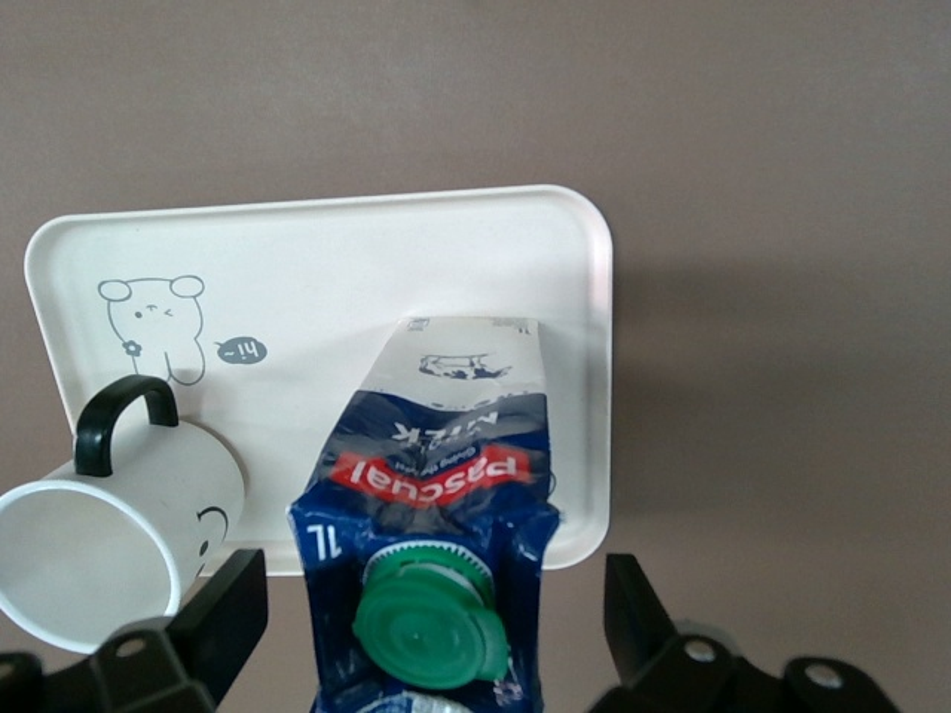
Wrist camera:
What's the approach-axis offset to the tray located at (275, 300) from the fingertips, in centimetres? 15.9 cm forward.
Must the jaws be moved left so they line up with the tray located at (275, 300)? yes
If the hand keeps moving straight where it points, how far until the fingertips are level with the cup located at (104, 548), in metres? 0.152 m.
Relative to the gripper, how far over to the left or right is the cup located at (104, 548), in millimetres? 198 mm left.
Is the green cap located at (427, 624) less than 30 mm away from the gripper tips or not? no
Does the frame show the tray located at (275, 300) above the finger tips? Yes.
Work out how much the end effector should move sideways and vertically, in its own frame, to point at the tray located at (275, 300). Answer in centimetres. 9.8 cm left; 7.4 cm up.
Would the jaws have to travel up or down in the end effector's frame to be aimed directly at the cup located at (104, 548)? Down.
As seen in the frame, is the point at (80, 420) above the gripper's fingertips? Yes.
